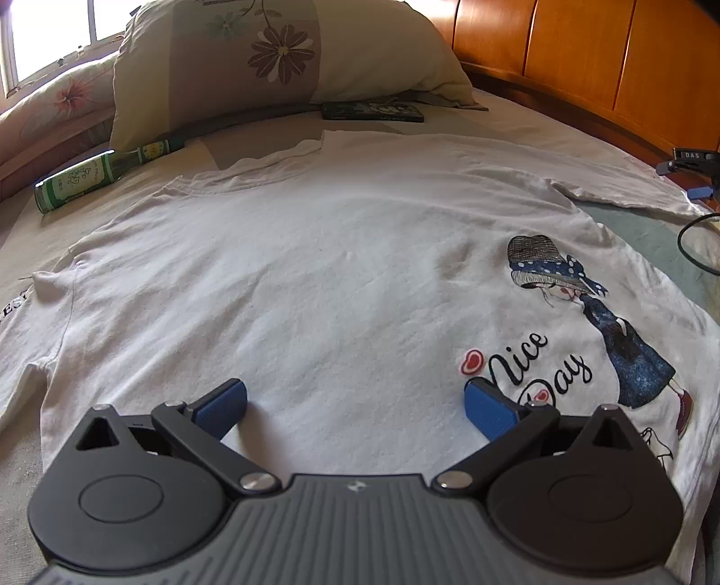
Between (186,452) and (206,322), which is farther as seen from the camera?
(206,322)

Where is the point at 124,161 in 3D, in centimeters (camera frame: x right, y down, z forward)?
(-32.6, -20.0, 35.8)

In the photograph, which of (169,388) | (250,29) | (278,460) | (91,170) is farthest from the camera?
(250,29)

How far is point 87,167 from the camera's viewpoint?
1.045ft

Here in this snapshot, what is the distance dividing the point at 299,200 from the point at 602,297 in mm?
248

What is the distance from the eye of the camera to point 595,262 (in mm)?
219

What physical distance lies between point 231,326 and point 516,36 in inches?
37.05

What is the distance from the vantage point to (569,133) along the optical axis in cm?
49.6

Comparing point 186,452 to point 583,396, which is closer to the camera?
point 186,452

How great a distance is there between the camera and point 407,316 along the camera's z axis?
180 millimetres

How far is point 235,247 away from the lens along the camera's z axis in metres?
0.225

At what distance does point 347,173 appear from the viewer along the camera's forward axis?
300mm

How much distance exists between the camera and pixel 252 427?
13.7 cm

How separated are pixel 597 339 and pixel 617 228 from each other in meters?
0.177

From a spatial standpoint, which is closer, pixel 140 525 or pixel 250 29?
pixel 140 525

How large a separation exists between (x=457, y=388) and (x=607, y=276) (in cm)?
17.4

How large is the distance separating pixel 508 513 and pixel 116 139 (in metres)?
0.586

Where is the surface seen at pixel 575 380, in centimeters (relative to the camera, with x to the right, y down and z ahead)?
(11.7, 4.1, 14.9)

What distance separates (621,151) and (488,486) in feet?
2.442

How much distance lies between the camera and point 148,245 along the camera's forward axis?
234 millimetres

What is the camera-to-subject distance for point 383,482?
6.2 cm

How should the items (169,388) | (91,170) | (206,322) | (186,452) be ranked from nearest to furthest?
(186,452)
(169,388)
(206,322)
(91,170)

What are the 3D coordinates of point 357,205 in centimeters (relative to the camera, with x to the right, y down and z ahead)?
(0.1, -7.6, 25.5)
